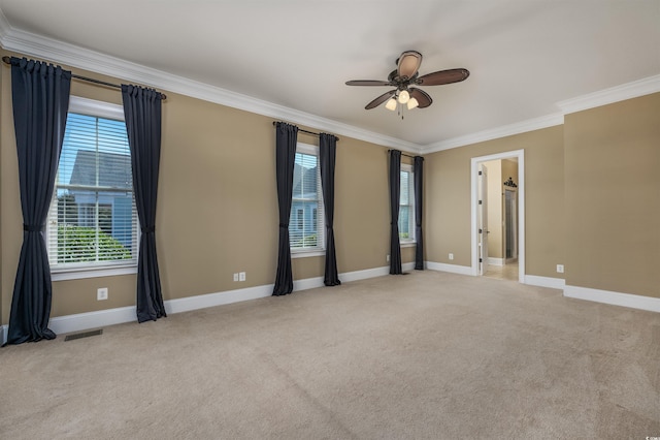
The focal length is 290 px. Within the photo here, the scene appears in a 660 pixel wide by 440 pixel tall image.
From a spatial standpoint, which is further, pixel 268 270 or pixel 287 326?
pixel 268 270

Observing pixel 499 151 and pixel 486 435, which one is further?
pixel 499 151

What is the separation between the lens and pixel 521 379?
2143 mm

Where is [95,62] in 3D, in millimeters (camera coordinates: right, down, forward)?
(-2577, -1728, 3182)

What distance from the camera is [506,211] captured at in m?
8.05

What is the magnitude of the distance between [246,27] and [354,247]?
394 centimetres

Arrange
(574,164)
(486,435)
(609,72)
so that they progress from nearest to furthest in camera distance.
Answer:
(486,435) < (609,72) < (574,164)

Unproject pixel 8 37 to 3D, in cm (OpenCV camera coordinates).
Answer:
(-308, -175, 278)

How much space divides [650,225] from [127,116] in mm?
6651

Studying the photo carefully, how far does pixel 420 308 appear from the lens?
386 cm

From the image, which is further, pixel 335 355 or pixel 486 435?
pixel 335 355

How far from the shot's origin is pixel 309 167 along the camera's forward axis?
203 inches

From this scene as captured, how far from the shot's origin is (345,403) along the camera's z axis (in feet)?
6.12

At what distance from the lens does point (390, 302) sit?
4.15 metres

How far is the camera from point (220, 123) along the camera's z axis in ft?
13.3

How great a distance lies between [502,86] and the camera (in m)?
3.86

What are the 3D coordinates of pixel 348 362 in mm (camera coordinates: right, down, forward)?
(150, 1181, 2412)

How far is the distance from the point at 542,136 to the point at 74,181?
686 cm

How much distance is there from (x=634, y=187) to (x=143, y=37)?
6.21 metres

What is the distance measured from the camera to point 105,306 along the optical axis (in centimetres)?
323

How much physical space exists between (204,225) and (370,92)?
9.55ft

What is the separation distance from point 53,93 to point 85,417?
9.91 ft

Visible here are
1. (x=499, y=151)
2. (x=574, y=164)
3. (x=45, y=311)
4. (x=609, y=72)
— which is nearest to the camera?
(x=45, y=311)
